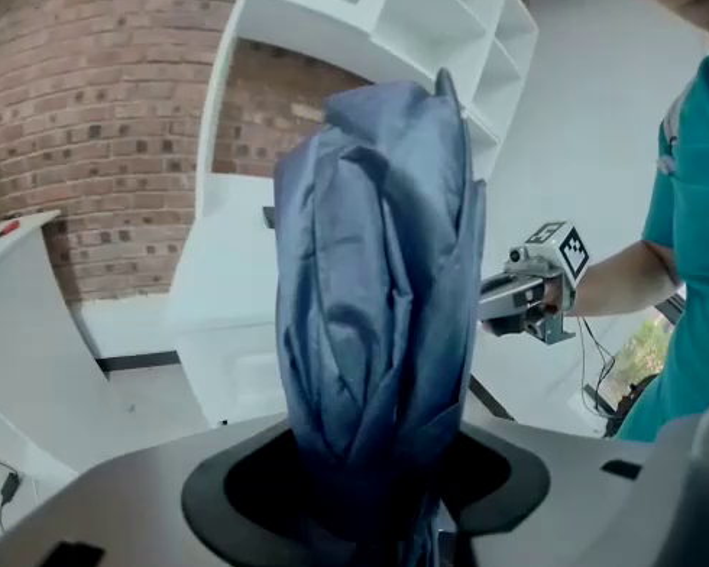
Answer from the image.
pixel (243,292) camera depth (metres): 0.268
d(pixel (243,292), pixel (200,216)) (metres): 0.316
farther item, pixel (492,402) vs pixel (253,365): pixel (492,402)
